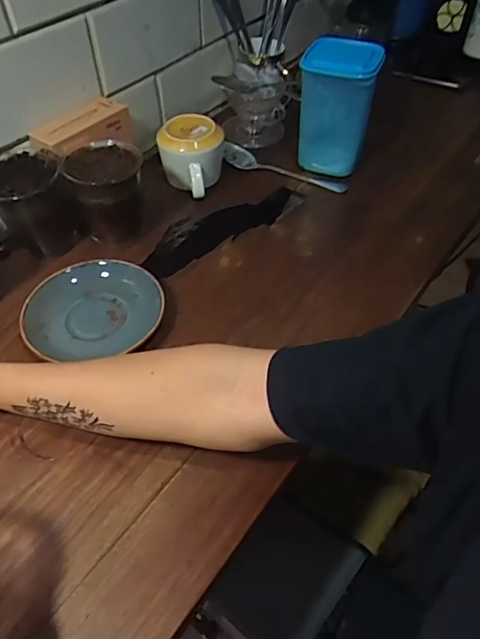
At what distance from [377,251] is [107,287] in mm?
309

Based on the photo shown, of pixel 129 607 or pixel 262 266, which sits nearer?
pixel 129 607

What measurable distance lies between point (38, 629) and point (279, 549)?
1.179ft

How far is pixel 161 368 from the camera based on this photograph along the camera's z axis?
383 millimetres

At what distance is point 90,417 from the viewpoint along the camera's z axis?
0.394 meters

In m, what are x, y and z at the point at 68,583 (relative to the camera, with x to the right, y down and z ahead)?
(-0.125, 0.193, 0.370)

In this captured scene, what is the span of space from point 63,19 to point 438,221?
48.7 centimetres

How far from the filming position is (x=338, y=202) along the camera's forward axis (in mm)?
650

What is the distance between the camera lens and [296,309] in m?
0.551

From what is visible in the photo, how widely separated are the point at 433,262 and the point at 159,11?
0.442m

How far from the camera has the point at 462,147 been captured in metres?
0.733

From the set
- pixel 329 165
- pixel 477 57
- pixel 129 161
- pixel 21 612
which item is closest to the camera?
pixel 21 612

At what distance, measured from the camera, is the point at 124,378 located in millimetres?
386

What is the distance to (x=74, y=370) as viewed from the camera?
0.399 m

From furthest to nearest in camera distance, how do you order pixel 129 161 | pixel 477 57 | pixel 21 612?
pixel 477 57 > pixel 129 161 > pixel 21 612

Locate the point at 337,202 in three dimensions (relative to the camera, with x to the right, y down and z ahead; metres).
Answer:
(0.125, -0.150, 0.651)

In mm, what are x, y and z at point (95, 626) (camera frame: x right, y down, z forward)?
(-101, 215, 354)

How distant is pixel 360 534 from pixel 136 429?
1.286ft

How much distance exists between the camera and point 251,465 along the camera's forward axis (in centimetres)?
43.0

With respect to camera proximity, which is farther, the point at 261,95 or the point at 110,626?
the point at 261,95

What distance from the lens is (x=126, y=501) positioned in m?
0.412

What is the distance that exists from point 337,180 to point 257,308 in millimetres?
256
